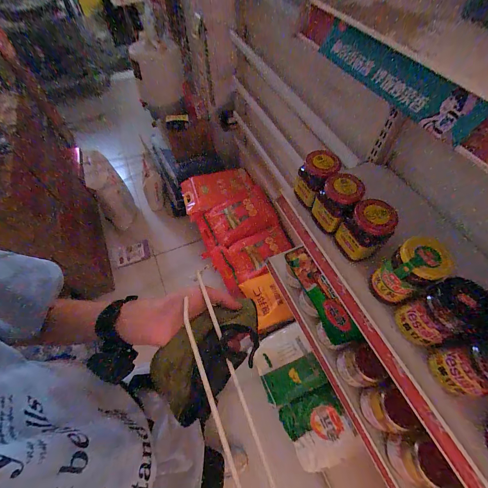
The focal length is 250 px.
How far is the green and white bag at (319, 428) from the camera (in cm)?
100.6
